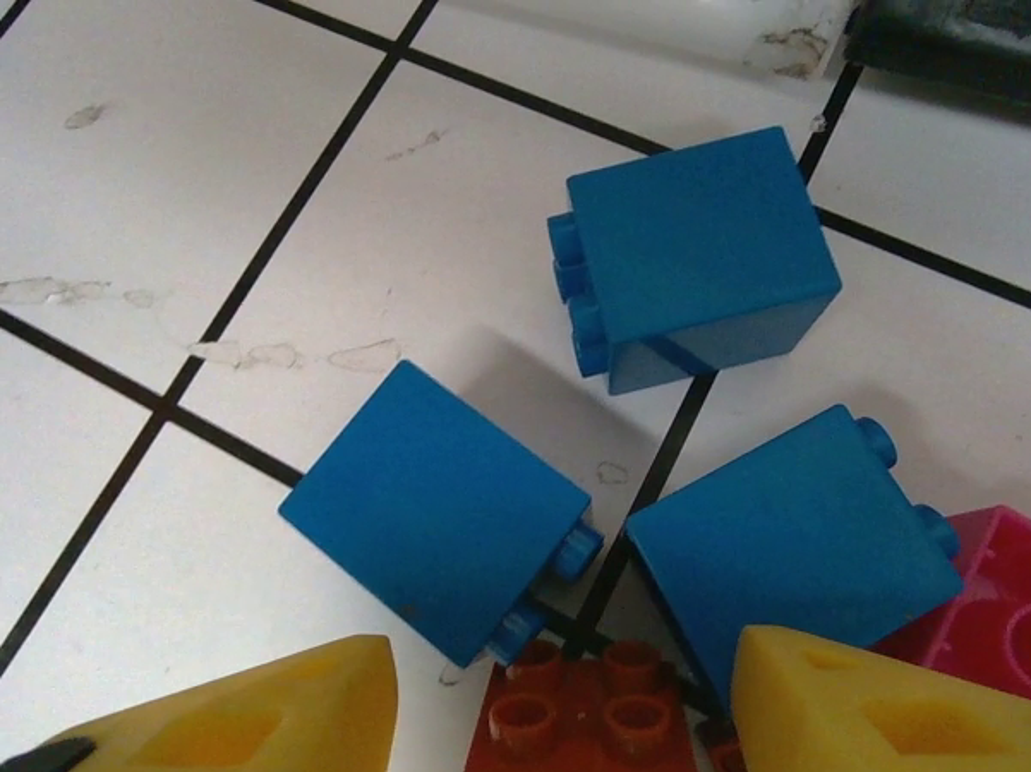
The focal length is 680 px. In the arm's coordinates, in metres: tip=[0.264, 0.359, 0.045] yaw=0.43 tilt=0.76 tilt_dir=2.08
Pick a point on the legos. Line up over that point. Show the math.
Legos: pixel (695, 258)
Spot straight below the gripper: (570, 662)
Gap right in the picture ≈ 0.023 m
Gap up in the picture ≈ 0.062 m
Picture right, in the arm's axes = (cos(yaw), sin(yaw)) = (cos(0.43), sin(0.43)) = (0.909, 0.417)
Picture up, in the arm's axes = (-sin(yaw), cos(yaw)) = (-0.417, 0.909)
Move = gap right × picture right + gap up × picture up = 0.023 × (0.909, 0.417) + 0.062 × (-0.417, 0.909) = (-0.005, 0.066) m
New position = tip + move = (0.264, 0.359) + (-0.005, 0.066) = (0.259, 0.425) m
Distance to move = √((-0.005)² + 0.066²) = 0.066 m
Lined up already (within 0.02 m)? 0.066 ≥ 0.02, so no
